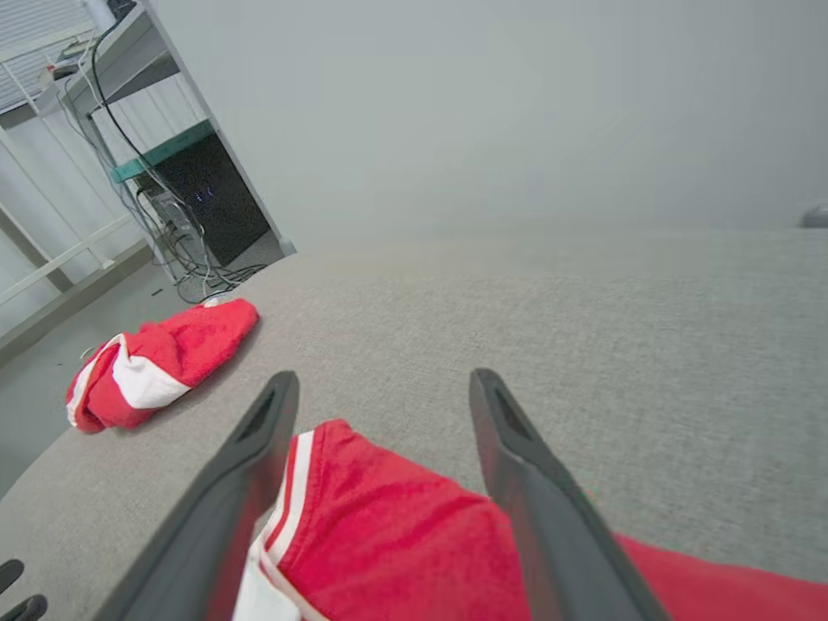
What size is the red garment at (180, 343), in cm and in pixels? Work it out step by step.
Physical size ≈ 19.7 cm
Edge pixels: (69, 420), (243, 300)
Size in the image = √((243 - 69)² + (420 - 300)²) = 211 px
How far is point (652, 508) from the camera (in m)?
0.157
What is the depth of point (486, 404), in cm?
9.3
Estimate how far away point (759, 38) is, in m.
0.385
